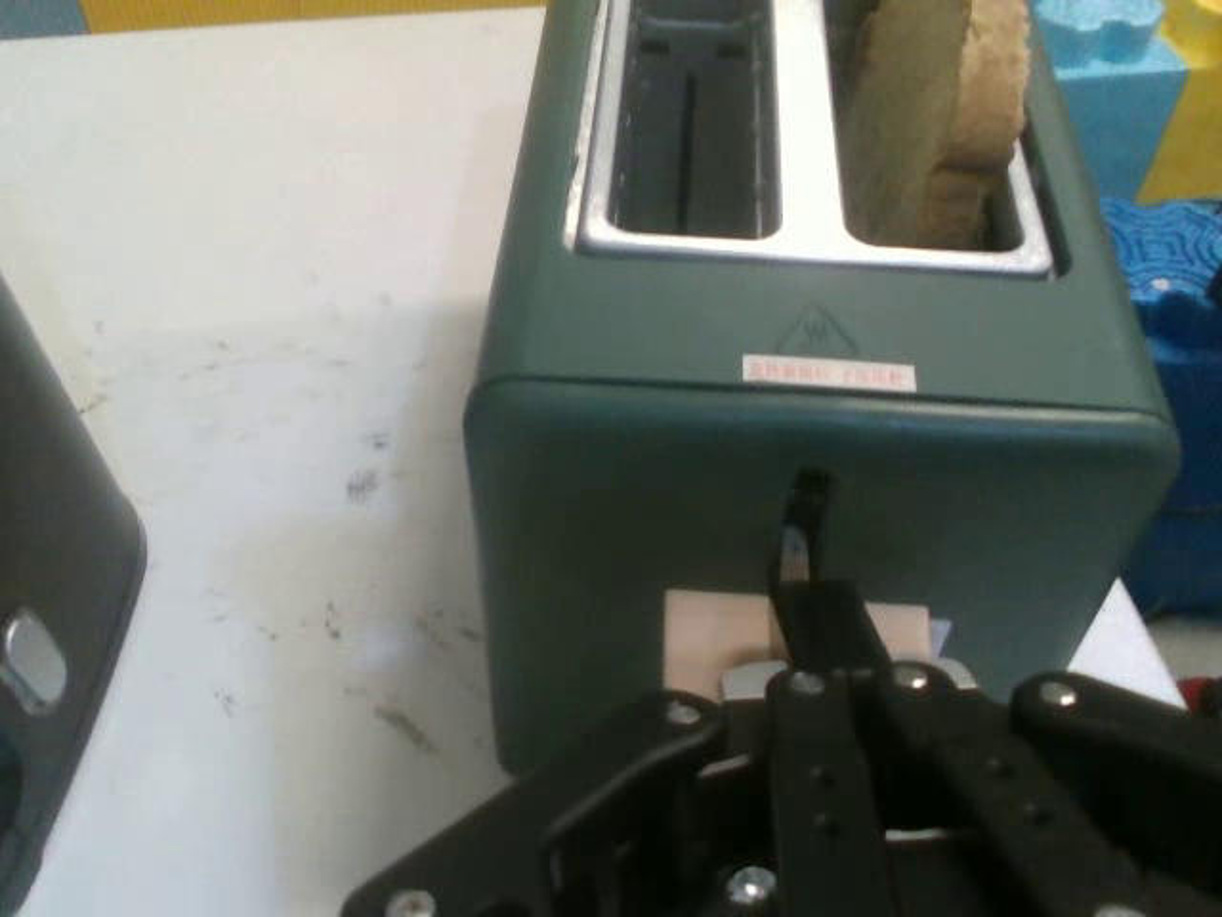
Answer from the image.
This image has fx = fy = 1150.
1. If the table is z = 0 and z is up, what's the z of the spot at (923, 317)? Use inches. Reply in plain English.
It's 6.2 in up.
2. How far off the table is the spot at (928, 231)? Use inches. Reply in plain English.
Its height is 5.8 in.
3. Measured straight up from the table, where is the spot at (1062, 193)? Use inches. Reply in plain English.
Its height is 6.2 in.
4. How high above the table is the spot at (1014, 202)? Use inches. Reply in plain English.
It's 6.2 in up.
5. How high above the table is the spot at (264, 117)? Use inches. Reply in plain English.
It's 0.0 in up.
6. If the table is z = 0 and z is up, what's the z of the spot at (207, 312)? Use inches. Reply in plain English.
Its height is 0.0 in.
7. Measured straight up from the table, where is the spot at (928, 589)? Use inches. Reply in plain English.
Its height is 4.3 in.
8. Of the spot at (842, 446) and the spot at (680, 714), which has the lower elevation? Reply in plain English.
The spot at (842, 446) is lower.
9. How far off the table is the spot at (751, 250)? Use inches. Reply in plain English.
It's 6.2 in up.
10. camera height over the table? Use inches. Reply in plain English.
It's 11.8 in up.
